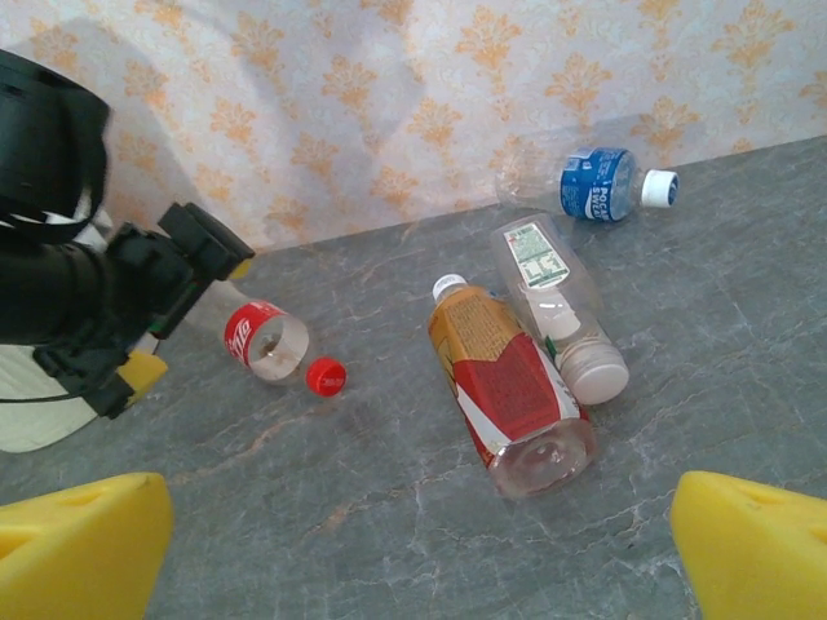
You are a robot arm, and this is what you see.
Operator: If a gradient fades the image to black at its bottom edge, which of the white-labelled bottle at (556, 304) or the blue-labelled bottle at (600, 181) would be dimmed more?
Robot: the white-labelled bottle
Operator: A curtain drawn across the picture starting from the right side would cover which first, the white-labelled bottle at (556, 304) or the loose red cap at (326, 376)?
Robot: the white-labelled bottle
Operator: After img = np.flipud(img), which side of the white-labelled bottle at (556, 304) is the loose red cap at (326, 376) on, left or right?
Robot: left
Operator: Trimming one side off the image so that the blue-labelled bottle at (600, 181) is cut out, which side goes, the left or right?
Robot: right
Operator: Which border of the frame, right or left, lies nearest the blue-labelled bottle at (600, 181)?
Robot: right
